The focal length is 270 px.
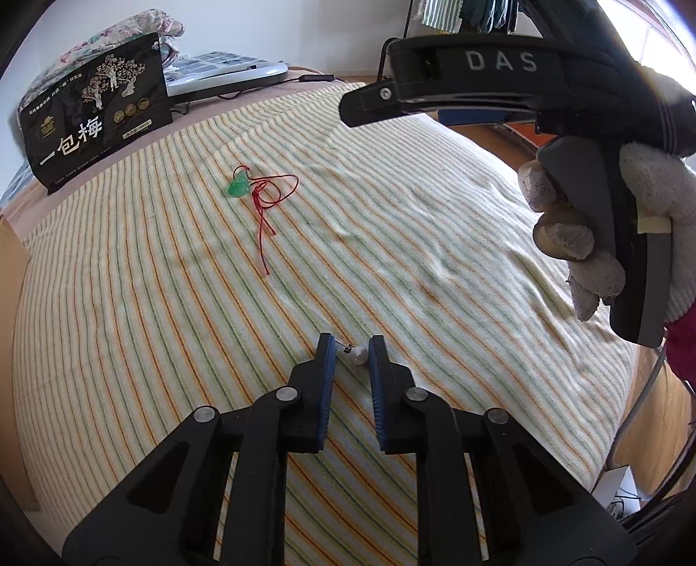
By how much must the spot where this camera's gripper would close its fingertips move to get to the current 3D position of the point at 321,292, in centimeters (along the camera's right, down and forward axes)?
(-1.5, -2.5, 1.3)

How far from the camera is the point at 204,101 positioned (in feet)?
1.058

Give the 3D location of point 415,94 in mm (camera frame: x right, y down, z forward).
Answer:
(19, -50, 61)

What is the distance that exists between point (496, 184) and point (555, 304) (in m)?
0.145

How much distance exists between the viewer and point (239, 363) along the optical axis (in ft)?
0.375

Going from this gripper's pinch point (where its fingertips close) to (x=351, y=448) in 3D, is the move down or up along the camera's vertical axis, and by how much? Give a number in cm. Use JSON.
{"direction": "down", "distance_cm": 4.0}

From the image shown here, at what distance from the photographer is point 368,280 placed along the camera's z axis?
5.94 inches

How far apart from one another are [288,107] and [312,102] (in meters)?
0.034

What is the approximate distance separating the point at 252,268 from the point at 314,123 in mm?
199

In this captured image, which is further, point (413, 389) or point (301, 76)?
point (301, 76)

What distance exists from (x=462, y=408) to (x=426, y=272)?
3.26 inches

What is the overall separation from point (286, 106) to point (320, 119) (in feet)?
0.216

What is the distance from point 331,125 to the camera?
10.20 inches

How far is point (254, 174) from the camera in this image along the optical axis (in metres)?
0.195

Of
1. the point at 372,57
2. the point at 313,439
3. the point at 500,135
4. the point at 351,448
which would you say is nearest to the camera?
the point at 313,439

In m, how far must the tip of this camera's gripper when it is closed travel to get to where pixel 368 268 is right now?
0.048

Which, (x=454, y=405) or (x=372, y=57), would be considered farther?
(x=372, y=57)

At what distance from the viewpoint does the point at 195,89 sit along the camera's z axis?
0.941 feet

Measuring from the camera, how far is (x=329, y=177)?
20.2 centimetres

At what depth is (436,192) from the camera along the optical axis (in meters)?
0.211

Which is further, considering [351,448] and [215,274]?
[215,274]

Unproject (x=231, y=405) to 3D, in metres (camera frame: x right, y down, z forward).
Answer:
(-0.053, 0.058, 0.101)

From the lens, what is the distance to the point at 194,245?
150 millimetres

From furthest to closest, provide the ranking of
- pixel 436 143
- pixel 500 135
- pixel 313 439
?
1. pixel 500 135
2. pixel 436 143
3. pixel 313 439

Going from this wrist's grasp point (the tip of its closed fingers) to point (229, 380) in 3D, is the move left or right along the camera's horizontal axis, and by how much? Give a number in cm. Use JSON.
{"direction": "left", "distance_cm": 5.5}

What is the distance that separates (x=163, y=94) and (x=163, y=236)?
0.879 feet

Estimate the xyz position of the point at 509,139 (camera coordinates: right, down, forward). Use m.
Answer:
(0.941, -0.797, 1.226)
